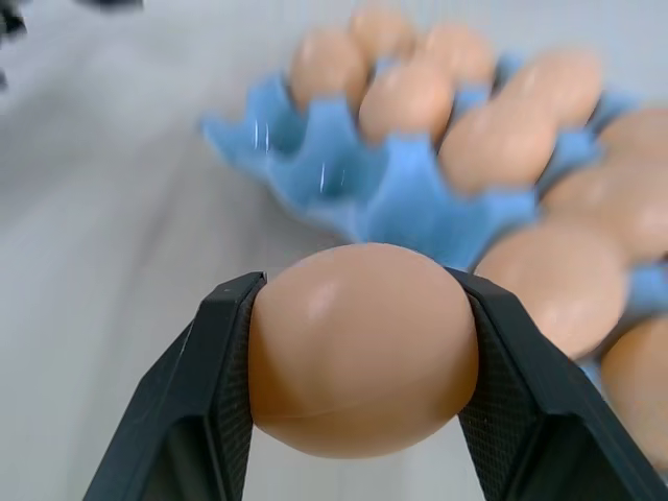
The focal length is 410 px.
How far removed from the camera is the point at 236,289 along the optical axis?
8.4cm

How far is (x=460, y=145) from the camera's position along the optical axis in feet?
0.486

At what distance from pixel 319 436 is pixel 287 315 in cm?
2.2

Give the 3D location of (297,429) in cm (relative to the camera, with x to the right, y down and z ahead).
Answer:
(-0.5, 3.2, 7.2)

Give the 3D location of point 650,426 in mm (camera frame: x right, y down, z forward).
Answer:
(79, 44, 100)

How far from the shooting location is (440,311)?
2.85 inches

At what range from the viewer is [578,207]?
13.3 cm

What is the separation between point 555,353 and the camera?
2.51 inches

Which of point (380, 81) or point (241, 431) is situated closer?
point (241, 431)

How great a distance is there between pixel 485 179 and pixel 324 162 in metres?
0.063

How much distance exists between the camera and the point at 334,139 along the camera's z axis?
16.7 cm

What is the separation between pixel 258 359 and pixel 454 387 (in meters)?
0.035

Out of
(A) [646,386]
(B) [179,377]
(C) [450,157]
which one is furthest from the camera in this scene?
(C) [450,157]

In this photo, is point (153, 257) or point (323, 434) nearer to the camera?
point (323, 434)

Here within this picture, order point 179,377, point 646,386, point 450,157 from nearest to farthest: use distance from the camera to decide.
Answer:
point 179,377 < point 646,386 < point 450,157

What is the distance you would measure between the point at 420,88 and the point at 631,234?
3.38 inches

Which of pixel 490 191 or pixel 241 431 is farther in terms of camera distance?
pixel 490 191

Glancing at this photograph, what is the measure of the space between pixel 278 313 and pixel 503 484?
4.6 cm

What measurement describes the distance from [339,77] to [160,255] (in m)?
0.115

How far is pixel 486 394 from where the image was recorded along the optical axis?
71 millimetres

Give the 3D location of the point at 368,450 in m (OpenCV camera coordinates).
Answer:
(0.007, 0.036, 0.073)

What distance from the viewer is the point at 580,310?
108mm

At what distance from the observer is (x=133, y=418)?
0.060m
